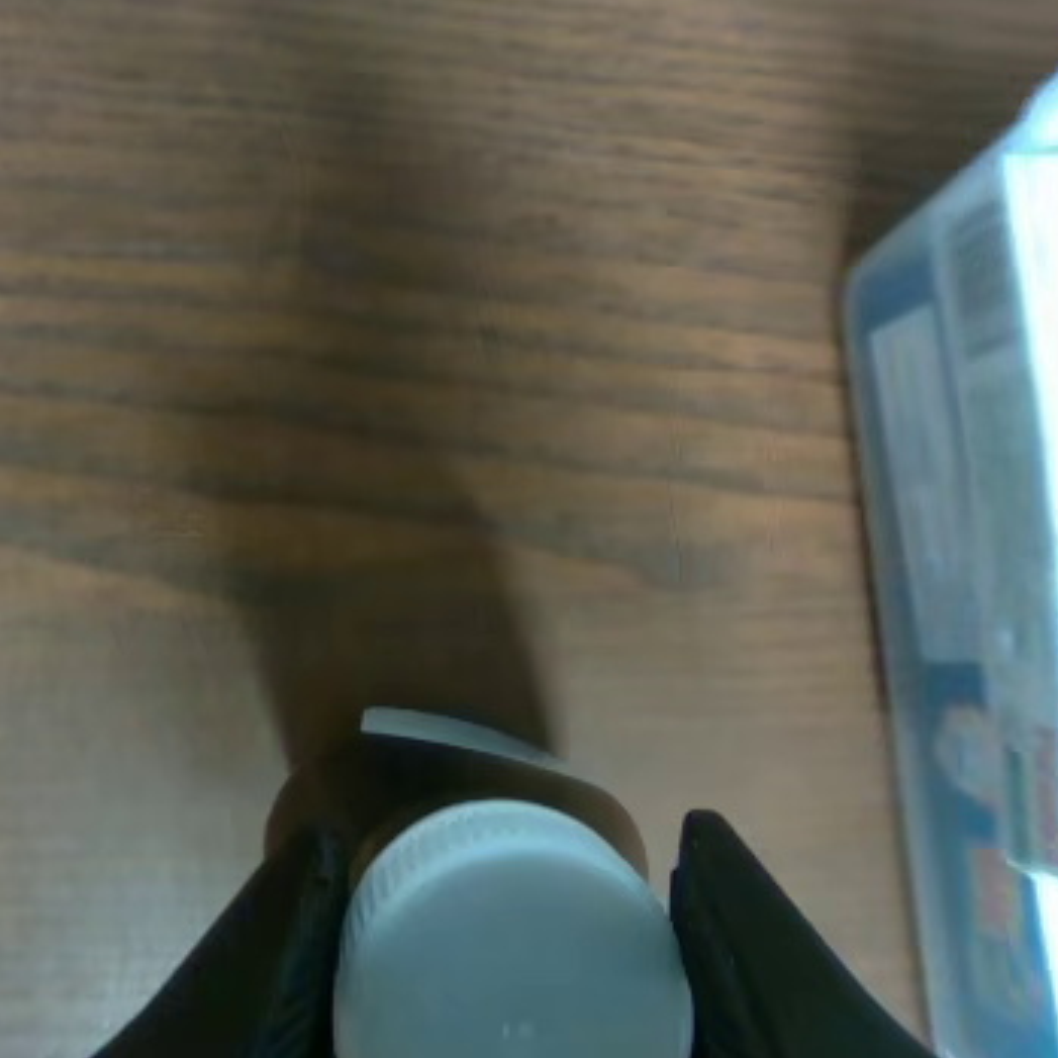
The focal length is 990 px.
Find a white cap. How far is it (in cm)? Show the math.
Pixel: (510, 959)
Edges: (344, 933), (671, 933)
Span in pixels = 671 - 344 = 327 px
Actual span ≈ 2.6 cm
Distance = focal length · actual span / span in pixels = 990 · 2.6 / 327 = 7.9 cm
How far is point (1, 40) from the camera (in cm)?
19.9
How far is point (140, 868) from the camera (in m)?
0.183
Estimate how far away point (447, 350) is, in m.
0.205
